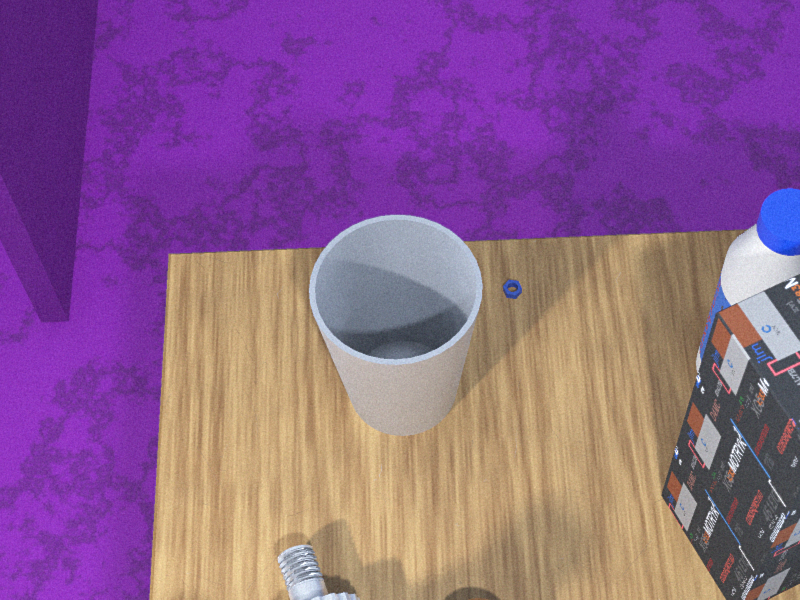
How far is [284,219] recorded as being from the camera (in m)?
2.01

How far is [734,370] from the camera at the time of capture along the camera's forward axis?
65.0 cm

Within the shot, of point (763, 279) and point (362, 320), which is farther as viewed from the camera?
point (362, 320)

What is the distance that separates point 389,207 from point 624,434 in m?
1.20

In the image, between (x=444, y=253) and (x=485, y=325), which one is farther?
(x=485, y=325)

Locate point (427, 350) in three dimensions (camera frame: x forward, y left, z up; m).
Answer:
(0.864, -0.016, -0.029)

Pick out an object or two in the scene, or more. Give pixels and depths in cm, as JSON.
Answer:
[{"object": "cup", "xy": [397, 315], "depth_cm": 84.8}, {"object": "bolt", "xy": [306, 575], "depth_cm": 77.0}]

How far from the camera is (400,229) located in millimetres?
787

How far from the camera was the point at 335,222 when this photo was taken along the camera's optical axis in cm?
200.1

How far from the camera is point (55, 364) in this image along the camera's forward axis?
1.91m

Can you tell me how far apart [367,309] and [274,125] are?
1.28 m

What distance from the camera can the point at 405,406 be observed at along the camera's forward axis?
2.615 ft

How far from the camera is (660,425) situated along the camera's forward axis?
0.84 metres

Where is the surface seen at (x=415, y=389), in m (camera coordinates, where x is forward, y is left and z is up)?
(0.775, -0.008, -0.046)

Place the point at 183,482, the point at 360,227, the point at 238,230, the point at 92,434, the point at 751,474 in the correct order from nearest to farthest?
the point at 751,474 < the point at 360,227 < the point at 183,482 < the point at 92,434 < the point at 238,230

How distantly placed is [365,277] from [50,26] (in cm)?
121.7

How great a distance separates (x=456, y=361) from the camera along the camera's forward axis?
774 mm

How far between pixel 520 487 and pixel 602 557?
58mm
